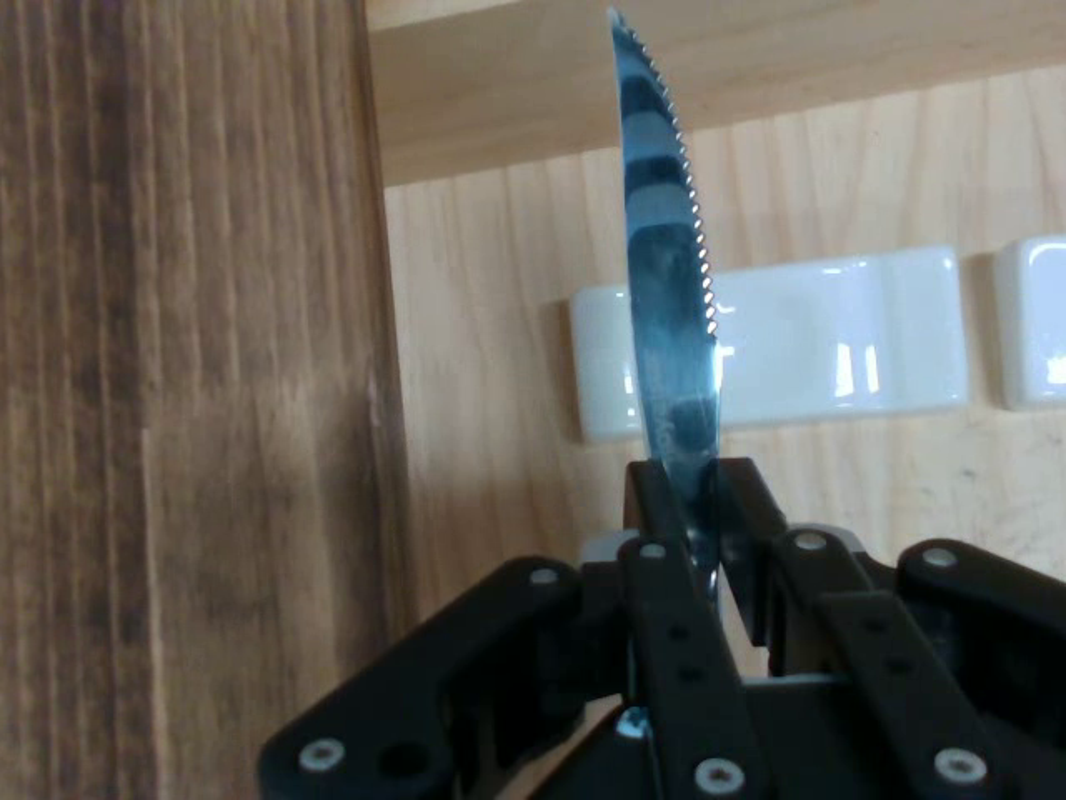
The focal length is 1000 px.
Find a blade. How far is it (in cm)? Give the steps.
Pixel: (672, 299)
Endpoints: (632, 305), (712, 298)
Size in the image = sqrt((712 - 632)**2 + (305 - 298)**2) = 80 px
Real size ~ 1.5 cm
Depth = focal length * real size / size in the image = 1000 * 1.5 / 80 = 18.8 cm
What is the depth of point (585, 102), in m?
0.280
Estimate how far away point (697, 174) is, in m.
0.305
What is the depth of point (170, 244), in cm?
21.1
